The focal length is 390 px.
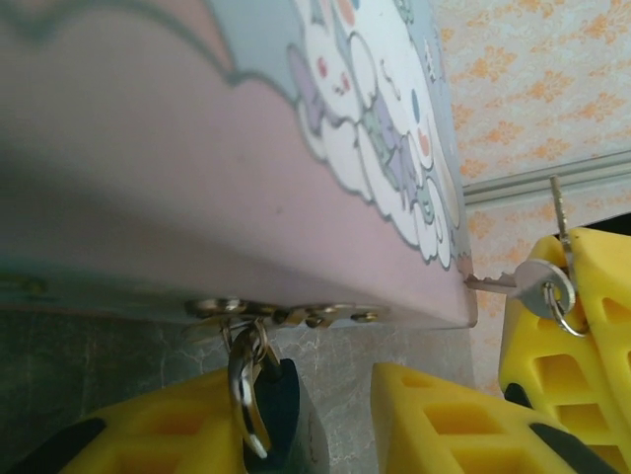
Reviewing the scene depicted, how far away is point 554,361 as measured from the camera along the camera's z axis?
0.315 feet

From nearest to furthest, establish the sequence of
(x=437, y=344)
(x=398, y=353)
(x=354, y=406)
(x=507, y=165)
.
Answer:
(x=354, y=406)
(x=398, y=353)
(x=437, y=344)
(x=507, y=165)

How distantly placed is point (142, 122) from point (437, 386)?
73mm

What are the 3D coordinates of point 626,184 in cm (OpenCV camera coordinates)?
(51.2, -8.7, 62.2)

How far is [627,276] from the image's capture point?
0.262 ft

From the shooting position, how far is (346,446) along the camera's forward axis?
188mm

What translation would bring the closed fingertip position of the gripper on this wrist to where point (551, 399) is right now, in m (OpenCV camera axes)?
(0.058, 0.005, 0.000)

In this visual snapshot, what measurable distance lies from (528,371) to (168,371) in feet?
0.308

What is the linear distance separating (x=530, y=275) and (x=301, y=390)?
0.058m

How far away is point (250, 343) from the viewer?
67 millimetres

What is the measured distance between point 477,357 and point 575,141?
1.233 ft

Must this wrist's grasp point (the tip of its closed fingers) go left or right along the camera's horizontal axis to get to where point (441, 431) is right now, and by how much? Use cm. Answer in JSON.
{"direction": "right", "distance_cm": 2.3}

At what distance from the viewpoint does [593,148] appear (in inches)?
24.30

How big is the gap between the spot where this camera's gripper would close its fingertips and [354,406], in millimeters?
124

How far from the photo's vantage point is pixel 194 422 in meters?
0.070

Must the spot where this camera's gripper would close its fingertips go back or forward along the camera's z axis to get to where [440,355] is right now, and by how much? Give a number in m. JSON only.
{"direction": "forward", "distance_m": 0.301}

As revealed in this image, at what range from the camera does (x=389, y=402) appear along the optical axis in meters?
0.075

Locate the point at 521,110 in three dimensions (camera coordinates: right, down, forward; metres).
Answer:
(0.304, -0.185, 0.556)

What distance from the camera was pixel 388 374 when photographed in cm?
8.3

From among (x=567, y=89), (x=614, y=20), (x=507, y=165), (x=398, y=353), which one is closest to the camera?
(x=398, y=353)

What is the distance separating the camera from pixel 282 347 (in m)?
0.154

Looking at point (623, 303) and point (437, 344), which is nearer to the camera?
point (623, 303)

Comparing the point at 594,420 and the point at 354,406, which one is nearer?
the point at 594,420

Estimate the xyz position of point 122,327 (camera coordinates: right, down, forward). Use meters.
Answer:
(-0.047, 0.022, 0.096)

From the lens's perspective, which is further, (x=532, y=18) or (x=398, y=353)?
(x=532, y=18)

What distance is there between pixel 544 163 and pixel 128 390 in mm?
737
